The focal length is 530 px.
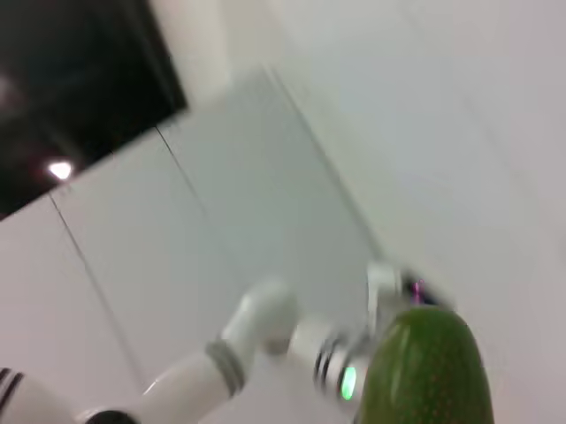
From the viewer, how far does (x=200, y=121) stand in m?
1.30

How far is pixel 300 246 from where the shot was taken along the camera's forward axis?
1224 mm

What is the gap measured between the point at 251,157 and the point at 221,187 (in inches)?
4.05

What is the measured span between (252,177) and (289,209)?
12.0 centimetres

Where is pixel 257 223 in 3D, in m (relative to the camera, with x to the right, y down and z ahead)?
(-0.072, 0.022, 1.237)

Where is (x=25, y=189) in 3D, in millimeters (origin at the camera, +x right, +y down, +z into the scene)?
(-1795, -170, 3678)

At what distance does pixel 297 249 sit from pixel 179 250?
26.8 cm

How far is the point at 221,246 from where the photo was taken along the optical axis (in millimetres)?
1222

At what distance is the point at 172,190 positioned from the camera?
4.121 feet

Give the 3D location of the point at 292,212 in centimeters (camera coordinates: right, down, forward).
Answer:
(0.8, -0.4, 124.4)

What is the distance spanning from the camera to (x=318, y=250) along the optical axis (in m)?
1.23

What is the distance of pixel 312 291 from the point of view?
3.941 feet

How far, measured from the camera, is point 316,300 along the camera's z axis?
3.921ft

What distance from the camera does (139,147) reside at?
1.28 m

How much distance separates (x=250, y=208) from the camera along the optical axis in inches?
49.10
